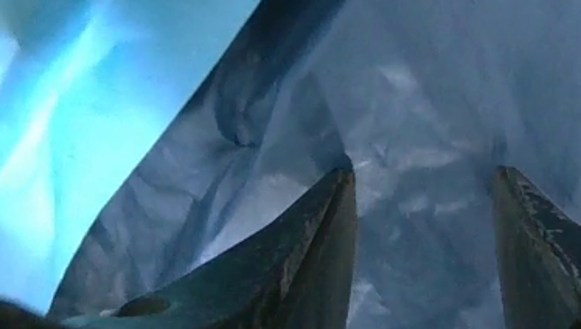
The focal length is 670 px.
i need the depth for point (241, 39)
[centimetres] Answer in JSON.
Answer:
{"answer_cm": 15.8}
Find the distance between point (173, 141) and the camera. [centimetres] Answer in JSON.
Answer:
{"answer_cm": 17.9}
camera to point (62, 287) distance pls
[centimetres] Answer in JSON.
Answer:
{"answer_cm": 21.1}
